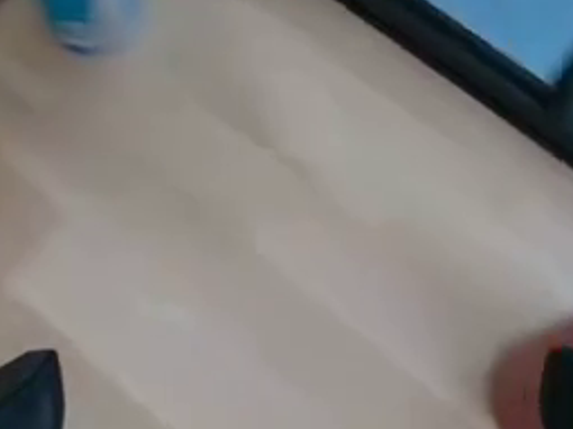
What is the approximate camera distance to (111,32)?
1.276 ft

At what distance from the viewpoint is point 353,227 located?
1.252ft

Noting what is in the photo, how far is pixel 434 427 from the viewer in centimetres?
34.8

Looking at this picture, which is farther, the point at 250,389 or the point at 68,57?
the point at 68,57

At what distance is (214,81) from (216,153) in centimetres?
4.3

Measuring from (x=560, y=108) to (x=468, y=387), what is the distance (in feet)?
0.498

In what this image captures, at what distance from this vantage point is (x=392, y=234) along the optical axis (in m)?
0.382

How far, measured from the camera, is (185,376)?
0.344 m

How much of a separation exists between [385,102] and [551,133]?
89mm

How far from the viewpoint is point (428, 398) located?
0.353 metres

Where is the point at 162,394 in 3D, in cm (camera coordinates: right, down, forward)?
(-5.9, 8.6, 34.0)

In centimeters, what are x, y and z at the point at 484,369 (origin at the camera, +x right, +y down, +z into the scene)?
(9.7, 7.6, 36.1)

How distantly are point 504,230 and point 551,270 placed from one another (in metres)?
0.031

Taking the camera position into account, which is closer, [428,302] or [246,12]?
[428,302]

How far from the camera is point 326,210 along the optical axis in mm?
384

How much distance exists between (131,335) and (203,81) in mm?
145

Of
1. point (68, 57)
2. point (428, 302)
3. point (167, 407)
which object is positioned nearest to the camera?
point (167, 407)

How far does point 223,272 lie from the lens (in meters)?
0.365

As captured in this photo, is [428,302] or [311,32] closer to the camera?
[428,302]

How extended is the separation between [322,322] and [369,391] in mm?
41

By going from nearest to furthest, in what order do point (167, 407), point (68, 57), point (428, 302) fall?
1. point (167, 407)
2. point (428, 302)
3. point (68, 57)

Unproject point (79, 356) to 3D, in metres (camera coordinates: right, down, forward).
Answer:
(-0.100, 0.068, 0.342)

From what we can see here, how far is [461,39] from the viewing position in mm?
420
